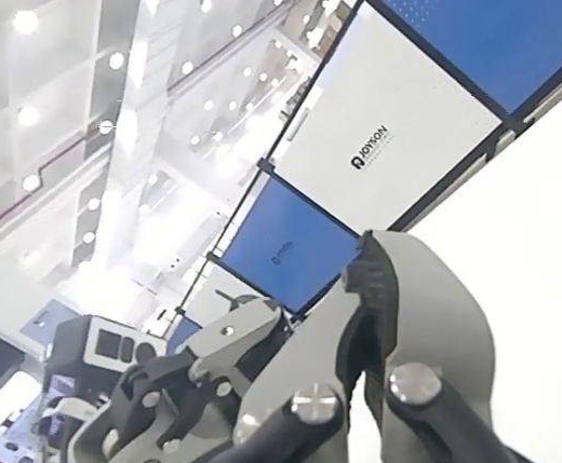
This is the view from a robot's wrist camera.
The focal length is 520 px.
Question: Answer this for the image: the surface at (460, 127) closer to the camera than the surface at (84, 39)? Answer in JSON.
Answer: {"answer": true}

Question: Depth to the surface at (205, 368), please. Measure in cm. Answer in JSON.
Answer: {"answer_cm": 26}

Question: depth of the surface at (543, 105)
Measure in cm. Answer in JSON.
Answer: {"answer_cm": 228}

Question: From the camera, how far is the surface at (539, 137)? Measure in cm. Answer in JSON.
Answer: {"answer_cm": 48}

